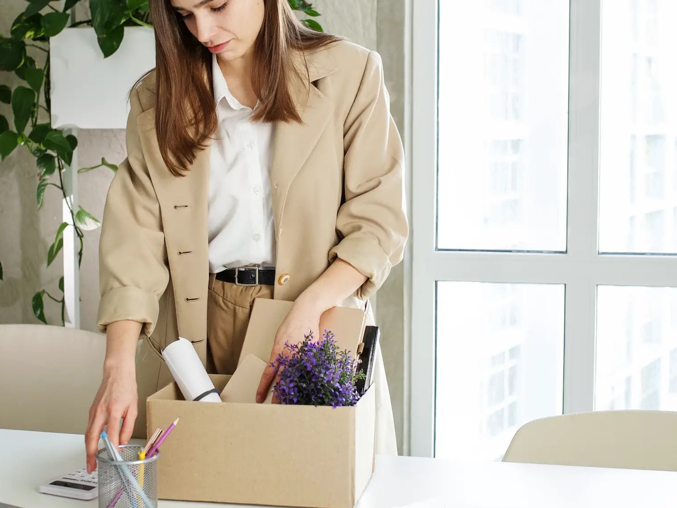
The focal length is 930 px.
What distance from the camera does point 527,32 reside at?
2.82m

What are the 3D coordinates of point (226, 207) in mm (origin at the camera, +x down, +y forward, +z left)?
(-82, 1658, 200)

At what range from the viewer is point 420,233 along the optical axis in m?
2.86

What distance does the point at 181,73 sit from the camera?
1.63 m

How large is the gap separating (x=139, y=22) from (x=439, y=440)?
1.57 metres

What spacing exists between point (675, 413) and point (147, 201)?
3.15 ft

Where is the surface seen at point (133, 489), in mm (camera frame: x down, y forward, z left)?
(291, 1160, 254)

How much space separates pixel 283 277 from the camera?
5.30ft

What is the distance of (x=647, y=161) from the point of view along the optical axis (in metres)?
2.79

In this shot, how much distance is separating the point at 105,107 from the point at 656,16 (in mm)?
1628

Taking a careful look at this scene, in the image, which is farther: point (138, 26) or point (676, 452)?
point (138, 26)

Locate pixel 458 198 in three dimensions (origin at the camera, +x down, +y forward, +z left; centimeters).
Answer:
(-17, 290, -37)

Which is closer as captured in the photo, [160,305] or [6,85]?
[160,305]

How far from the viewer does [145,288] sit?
1585 mm

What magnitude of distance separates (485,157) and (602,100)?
15.0 inches

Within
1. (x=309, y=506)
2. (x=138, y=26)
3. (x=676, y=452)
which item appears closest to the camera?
(x=309, y=506)

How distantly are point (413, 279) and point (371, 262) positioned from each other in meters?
1.35

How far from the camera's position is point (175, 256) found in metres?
1.64

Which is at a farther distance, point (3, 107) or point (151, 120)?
point (3, 107)

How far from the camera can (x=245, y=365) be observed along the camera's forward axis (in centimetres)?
138

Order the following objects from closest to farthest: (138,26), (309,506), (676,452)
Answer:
(309,506) < (676,452) < (138,26)

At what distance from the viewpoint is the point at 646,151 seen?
9.15 feet

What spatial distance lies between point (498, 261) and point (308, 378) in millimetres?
1732
